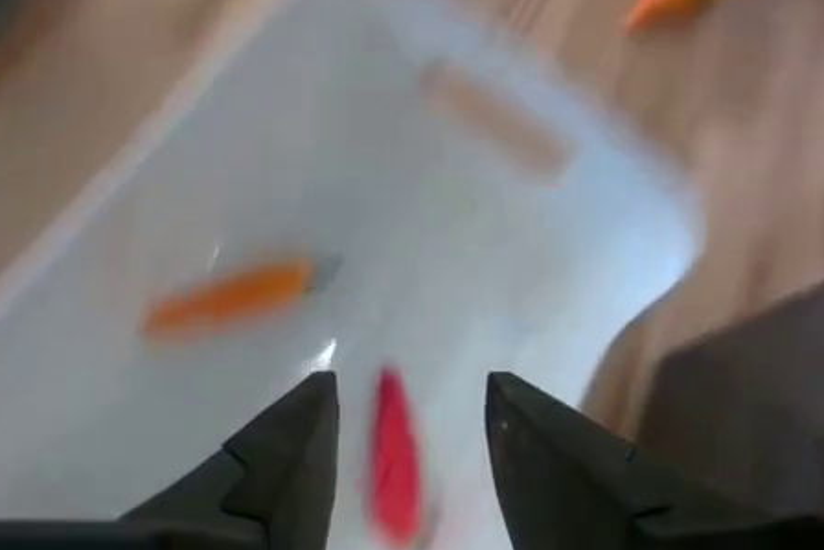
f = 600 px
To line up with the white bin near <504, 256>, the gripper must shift right.
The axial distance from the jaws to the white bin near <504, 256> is 15 cm.
